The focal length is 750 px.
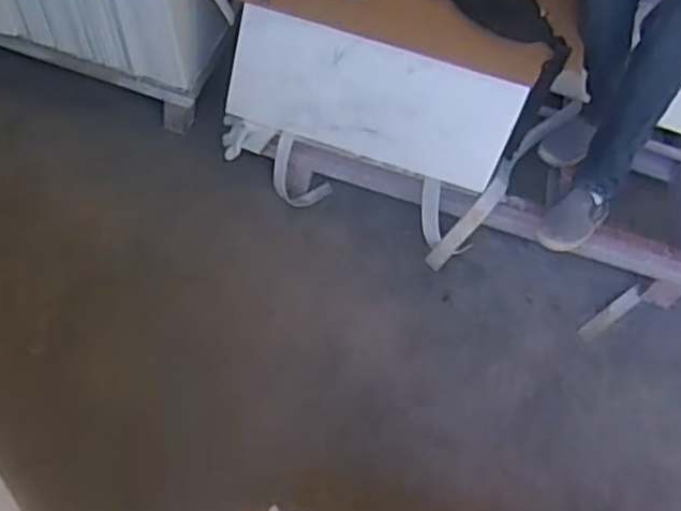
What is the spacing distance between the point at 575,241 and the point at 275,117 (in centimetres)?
70.8

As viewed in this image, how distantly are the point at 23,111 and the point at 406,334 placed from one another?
1.007m

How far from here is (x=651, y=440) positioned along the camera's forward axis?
1579 mm

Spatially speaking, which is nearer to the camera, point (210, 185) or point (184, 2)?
point (184, 2)

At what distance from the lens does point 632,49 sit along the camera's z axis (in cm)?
152.6

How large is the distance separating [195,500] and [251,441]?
15.9cm

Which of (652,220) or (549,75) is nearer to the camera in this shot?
(549,75)

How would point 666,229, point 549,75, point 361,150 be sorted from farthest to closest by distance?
point 666,229 → point 361,150 → point 549,75

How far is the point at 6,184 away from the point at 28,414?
517 mm

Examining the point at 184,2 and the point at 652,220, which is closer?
the point at 184,2

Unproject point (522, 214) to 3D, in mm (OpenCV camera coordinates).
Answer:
(393, -89, 1626)

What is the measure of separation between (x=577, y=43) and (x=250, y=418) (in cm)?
102.9

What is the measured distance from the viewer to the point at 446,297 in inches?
66.21

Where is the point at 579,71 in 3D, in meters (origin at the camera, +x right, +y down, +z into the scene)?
(0.499, -0.384, 1.574)

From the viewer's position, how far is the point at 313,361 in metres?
1.613

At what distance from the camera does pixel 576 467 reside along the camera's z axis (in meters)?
1.497

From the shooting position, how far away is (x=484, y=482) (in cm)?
147.7

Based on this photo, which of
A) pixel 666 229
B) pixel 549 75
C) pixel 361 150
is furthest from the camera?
pixel 666 229

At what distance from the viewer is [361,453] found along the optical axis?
5.071 ft

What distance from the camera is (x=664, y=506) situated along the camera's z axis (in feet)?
4.850

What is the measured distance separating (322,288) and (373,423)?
0.312m

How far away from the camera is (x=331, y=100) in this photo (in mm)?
1584

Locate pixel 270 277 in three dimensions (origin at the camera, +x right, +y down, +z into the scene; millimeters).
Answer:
(-154, 48, 1650)
